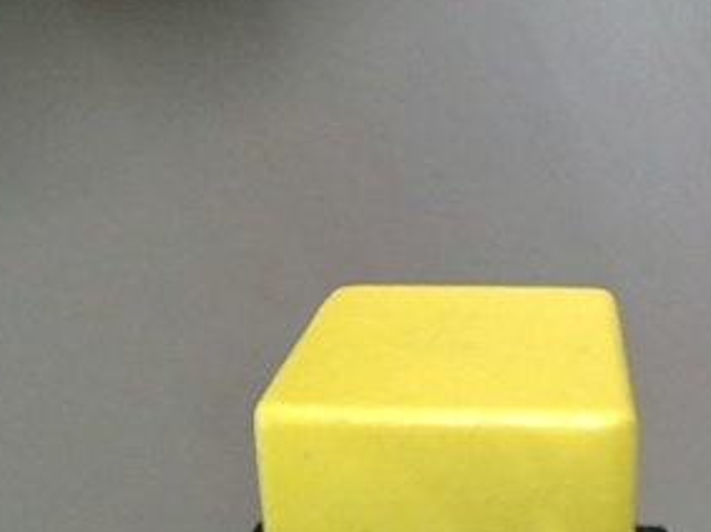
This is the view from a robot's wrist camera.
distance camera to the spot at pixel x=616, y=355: 14.3 cm
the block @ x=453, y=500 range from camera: 13.0 cm
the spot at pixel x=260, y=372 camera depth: 42.1 cm
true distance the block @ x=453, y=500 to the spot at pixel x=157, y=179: 32.0 cm
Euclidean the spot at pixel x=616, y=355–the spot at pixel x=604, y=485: 2.5 cm
